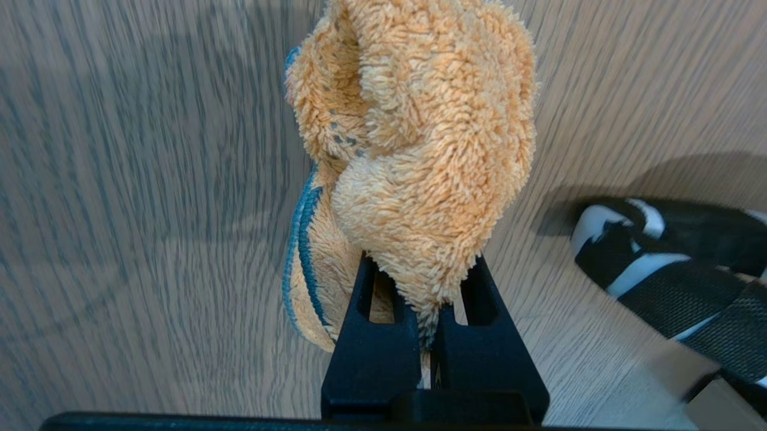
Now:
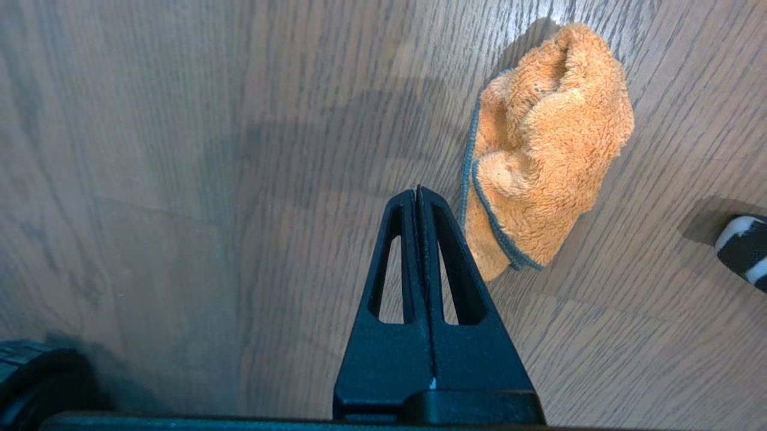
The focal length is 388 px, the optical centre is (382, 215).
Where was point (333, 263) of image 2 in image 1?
[108, 387]
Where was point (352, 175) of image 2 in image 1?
[69, 279]
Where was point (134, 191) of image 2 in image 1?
out of view
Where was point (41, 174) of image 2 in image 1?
out of view
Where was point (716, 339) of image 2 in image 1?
[585, 317]
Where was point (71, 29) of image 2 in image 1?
out of view
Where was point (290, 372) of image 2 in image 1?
out of view
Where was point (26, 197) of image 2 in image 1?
out of view
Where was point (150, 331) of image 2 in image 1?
out of view
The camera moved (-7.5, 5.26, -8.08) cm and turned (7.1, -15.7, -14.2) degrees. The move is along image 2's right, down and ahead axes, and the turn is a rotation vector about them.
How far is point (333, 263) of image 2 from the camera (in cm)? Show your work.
Match in image 1: (108, 387)
Lens distortion: small
With the camera's turn undone = (108, 387) rotated by (-7.1, 15.7, 14.2) degrees = (201, 362)
Disparity in x = 201 - 333 = -132 px
Pixels from centre = 201 - 382 = -181 px
Depth = (focal length × move right - pixels from centre × move ahead) / disparity = (388 × (-7.5) - (-181) × (-8.08)) / (-132) = (-2910 - 1462.48) / (-132) = -4372.48 / (-132) = 33.1 cm
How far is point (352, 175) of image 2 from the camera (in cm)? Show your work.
Match in image 1: (69, 279)
Lens distortion: small
With the camera's turn undone = (69, 279) rotated by (-7.1, 15.7, 14.2) degrees = (202, 259)
Disparity in x = 202 - 352 = -150 px
Pixels from centre = 202 - 382 = -180 px
Depth = (focal length × move right - pixels from centre × move ahead) / disparity = (388 × (-7.5) - (-180) × (-8.08)) / (-150) = (-2910 - 1454.4) / (-150) = -4364.4 / (-150) = 29.1 cm
